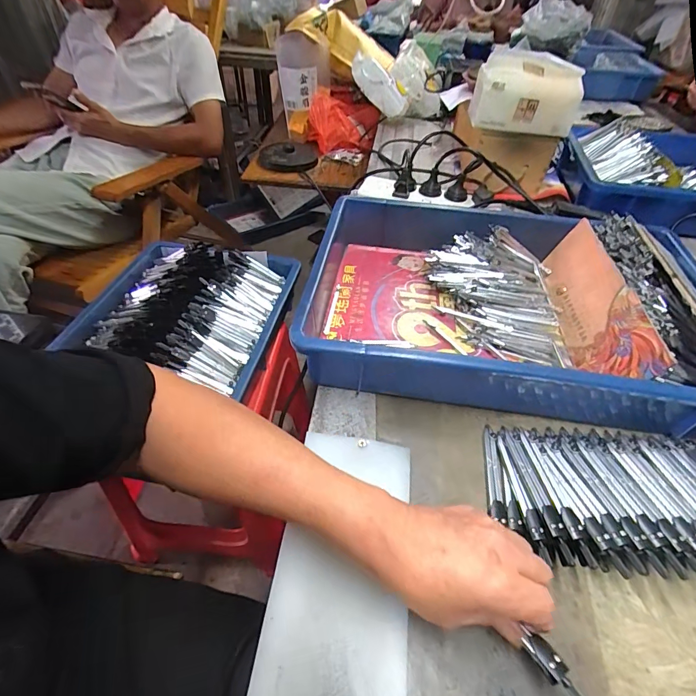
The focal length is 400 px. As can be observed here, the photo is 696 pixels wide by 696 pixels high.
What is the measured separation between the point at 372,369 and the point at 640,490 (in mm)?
234

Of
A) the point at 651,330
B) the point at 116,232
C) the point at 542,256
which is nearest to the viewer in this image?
the point at 651,330

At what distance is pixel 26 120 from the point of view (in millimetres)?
989

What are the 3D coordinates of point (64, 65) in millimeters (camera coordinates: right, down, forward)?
(-731, -729, 1022)

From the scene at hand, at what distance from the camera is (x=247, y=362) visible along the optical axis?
0.563m

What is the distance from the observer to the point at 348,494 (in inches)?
10.02

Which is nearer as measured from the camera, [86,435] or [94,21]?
[86,435]

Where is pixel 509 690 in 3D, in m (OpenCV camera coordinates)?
(0.101, 0.213, 0.247)

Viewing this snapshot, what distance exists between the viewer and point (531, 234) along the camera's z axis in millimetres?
508

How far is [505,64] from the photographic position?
558mm

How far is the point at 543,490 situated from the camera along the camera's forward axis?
311mm

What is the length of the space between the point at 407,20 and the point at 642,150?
1039 millimetres

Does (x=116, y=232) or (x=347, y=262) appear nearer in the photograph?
(x=347, y=262)

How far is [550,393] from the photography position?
0.394 meters

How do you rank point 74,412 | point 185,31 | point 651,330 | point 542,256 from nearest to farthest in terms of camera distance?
point 74,412 < point 651,330 < point 542,256 < point 185,31

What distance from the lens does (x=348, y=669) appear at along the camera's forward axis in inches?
9.55

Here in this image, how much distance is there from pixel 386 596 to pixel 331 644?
1.76 inches

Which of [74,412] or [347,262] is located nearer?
[74,412]

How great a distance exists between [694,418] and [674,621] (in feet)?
0.535

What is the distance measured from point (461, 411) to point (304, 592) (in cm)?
21.2

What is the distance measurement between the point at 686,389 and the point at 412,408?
221 millimetres

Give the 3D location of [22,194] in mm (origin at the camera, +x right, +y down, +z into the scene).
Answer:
(-681, -321, 829)

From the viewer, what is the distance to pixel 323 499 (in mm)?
248
